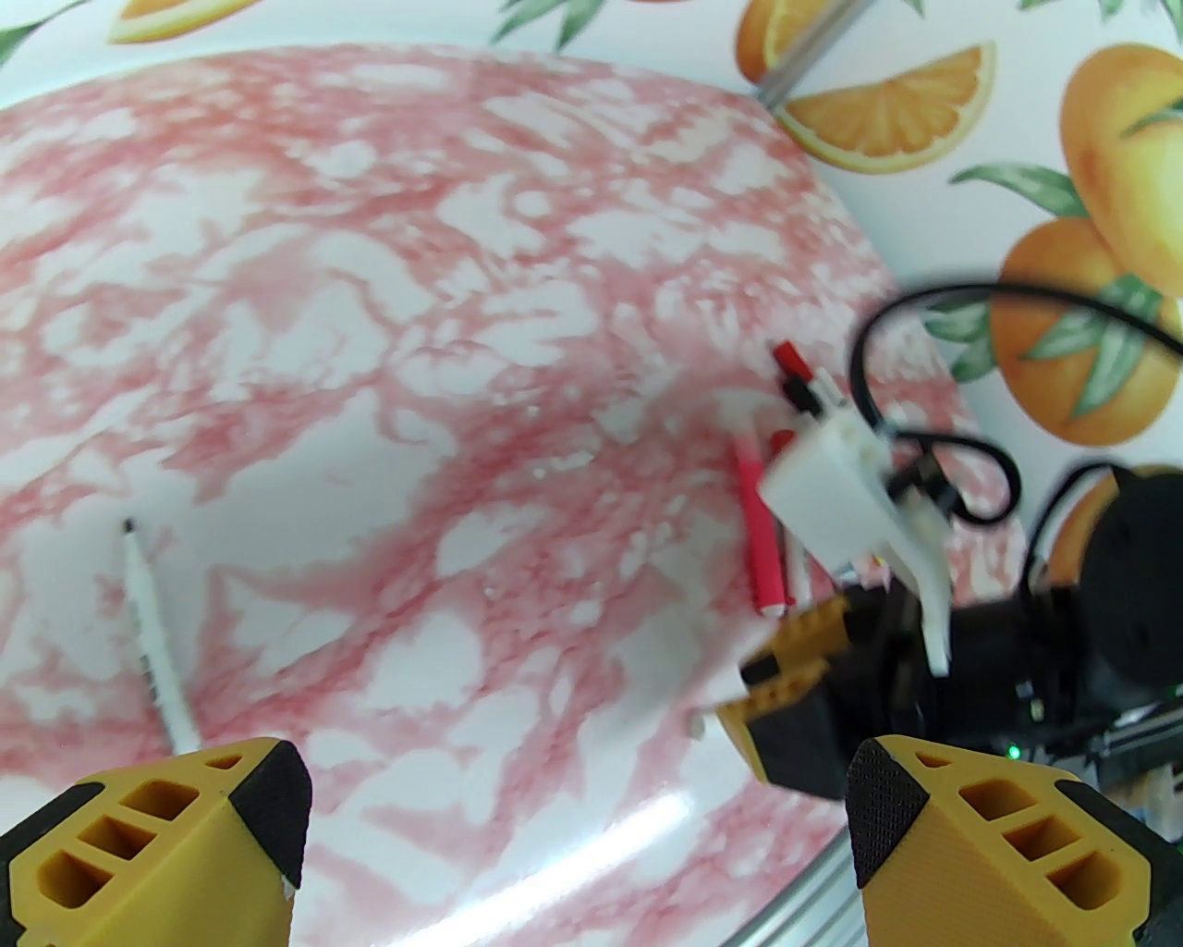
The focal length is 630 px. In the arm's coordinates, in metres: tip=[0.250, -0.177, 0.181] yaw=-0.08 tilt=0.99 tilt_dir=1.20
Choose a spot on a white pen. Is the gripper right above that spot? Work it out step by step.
White pen: at (170, 702)
Where the gripper would land: (374, 756)
Gap right in the picture ~ -0.089 m
Gap up in the picture ~ 0.009 m
Picture right, in the arm's axes = (cos(yaw), sin(yaw)) = (cos(-0.08), sin(-0.08)) = (0.997, -0.080)
Picture up, in the arm's axes = (-sin(yaw), cos(yaw)) = (0.080, 0.997)
Move = gap right * picture right + gap up * picture up = -0.089 * (0.997, -0.080) + 0.009 * (0.080, 0.997) = (-0.088, 0.016) m
Target = tip + move = (0.250, -0.177) + (-0.088, 0.016) = (0.162, -0.161) m
Distance to move = sqrt((-0.088)**2 + 0.016**2) = 0.089 m
Lined up (within 0.02 m)? 0.089 >= 0.02, so no
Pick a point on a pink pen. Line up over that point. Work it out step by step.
Pink pen: at (745, 461)
Where the gripper would land: (374, 756)
Gap right in the picture ~ 0.214 m
Gap up in the picture ~ 0.181 m
Picture right, in the arm's axes = (cos(yaw), sin(yaw)) = (cos(-0.08), sin(-0.08)) = (0.997, -0.080)
Picture up, in the arm's axes = (-sin(yaw), cos(yaw)) = (0.080, 0.997)
Move = gap right * picture right + gap up * picture up = 0.214 * (0.997, -0.080) + 0.181 * (0.080, 0.997) = (0.228, 0.163) m
Target = tip + move = (0.250, -0.177) + (0.228, 0.163) = (0.478, -0.014) m
Distance to move = sqrt(0.228**2 + 0.163**2) = 0.280 m
Lined up to begin with (within 0.02 m)? 0.280 >= 0.02, so no
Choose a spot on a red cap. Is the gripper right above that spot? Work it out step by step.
Red cap: at (786, 353)
Where the gripper would land: (374, 756)
Gap right in the picture ~ 0.270 m
Gap up in the picture ~ 0.282 m
Picture right, in the arm's axes = (cos(yaw), sin(yaw)) = (cos(-0.08), sin(-0.08)) = (0.997, -0.080)
Picture up, in the arm's axes = (-sin(yaw), cos(yaw)) = (0.080, 0.997)
Move = gap right * picture right + gap up * picture up = 0.270 * (0.997, -0.080) + 0.282 * (0.080, 0.997) = (0.292, 0.260) m
Target = tip + move = (0.250, -0.177) + (0.292, 0.260) = (0.542, 0.083) m
Distance to move = sqrt(0.292**2 + 0.260**2) = 0.391 m
Lined up (within 0.02 m)? 0.391 >= 0.02, so no
